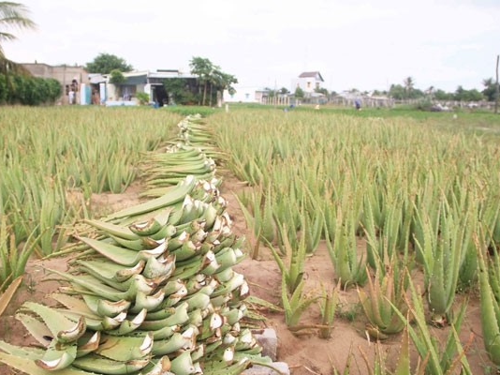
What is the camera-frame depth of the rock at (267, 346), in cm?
171.4
